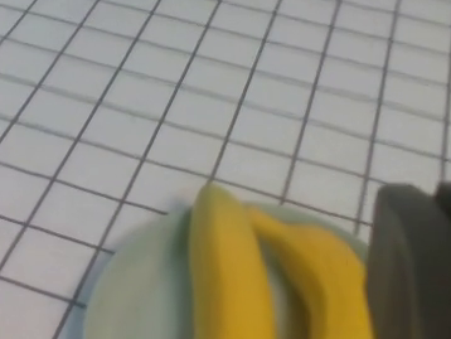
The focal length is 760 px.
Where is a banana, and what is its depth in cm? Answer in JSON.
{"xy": [234, 318], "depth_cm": 39.6}
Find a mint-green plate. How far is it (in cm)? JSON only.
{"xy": [139, 324], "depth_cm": 43.6}
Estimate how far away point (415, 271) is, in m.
0.09
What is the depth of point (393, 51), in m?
0.65
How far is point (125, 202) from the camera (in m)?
0.51
